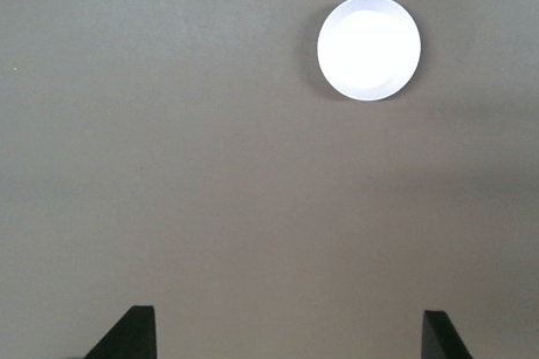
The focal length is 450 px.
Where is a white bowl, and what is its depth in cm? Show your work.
Pixel: (370, 40)
Opposite edges: (318, 47), (420, 47)
Span in pixels = 420 - 318 = 102 px
Physical span ≈ 12.3 cm
Depth = focal length × physical span / span in pixels = 450 × 12.3 / 102 = 54.3 cm
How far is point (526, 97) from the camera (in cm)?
57.4
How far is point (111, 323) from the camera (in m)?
0.672
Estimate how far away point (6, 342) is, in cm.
68.7
